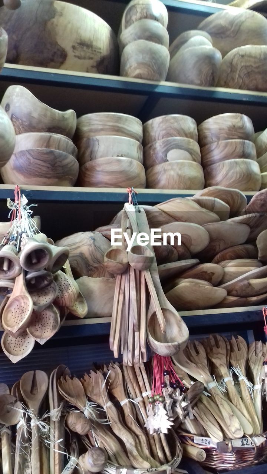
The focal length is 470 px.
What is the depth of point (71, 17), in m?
1.024
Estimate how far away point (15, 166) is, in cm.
89.0
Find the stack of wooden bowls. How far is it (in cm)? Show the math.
Position in the image: (229, 152)
Edges: (218, 115), (241, 190)
Size in the image = √((241 - 218)² + (190 - 115)²) = 78 px
Actual size ≈ 17.1 cm
Depth = focal length · actual size / size in the image = 470 · 17.1 / 78 = 103.0 cm
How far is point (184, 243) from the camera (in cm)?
88.1
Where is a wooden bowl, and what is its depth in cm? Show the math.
Position in the image: (108, 126)
Edges: (77, 125), (142, 126)
Size in the image = √((142 - 77)² + (126 - 125)²) = 65 px
Actual size ≈ 13.5 cm
Depth = focal length · actual size / size in the image = 470 · 13.5 / 65 = 97.6 cm
